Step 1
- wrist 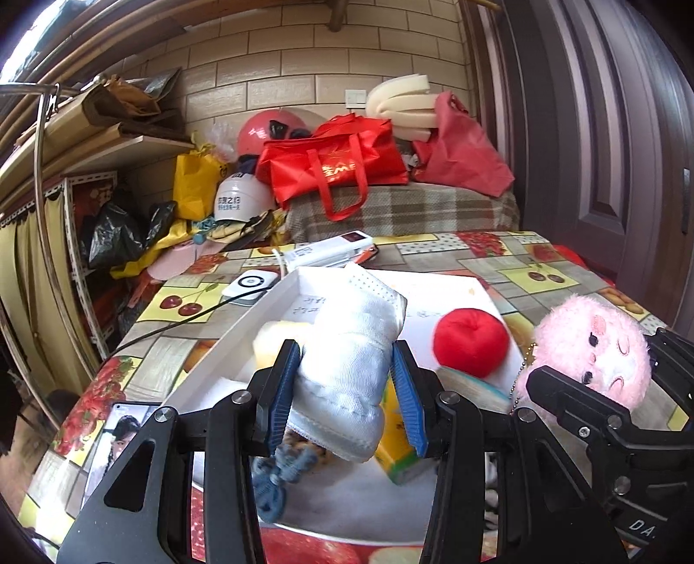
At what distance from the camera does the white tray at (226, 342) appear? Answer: 21.6 cm
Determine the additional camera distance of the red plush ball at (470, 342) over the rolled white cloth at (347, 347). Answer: 8.8 cm
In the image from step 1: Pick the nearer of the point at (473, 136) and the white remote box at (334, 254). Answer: The white remote box at (334, 254)
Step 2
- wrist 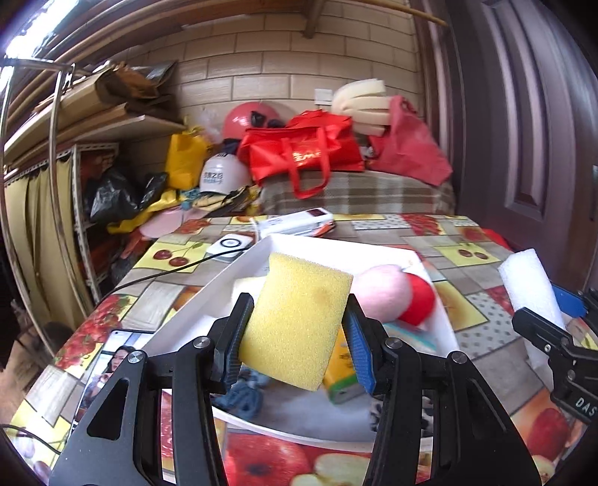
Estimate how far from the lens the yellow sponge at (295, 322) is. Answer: 9.2 cm
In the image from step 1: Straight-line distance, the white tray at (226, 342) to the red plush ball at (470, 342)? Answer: 20.5 cm
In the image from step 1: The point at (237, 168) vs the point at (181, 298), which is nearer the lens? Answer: The point at (181, 298)
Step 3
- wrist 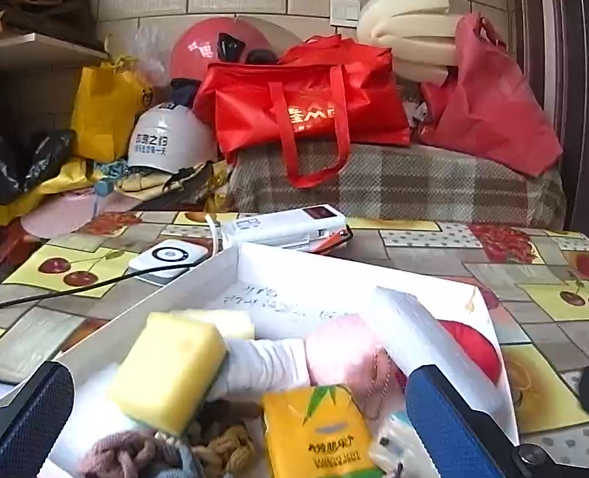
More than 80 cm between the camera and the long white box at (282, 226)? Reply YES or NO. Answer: NO
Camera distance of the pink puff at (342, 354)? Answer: 22.8 cm
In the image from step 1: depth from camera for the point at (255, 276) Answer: 40.9 cm
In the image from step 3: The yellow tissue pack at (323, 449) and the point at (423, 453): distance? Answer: 4.9 cm
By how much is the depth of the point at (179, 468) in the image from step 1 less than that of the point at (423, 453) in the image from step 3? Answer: 9.4 cm
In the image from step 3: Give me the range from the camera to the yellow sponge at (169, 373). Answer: 17.5 cm
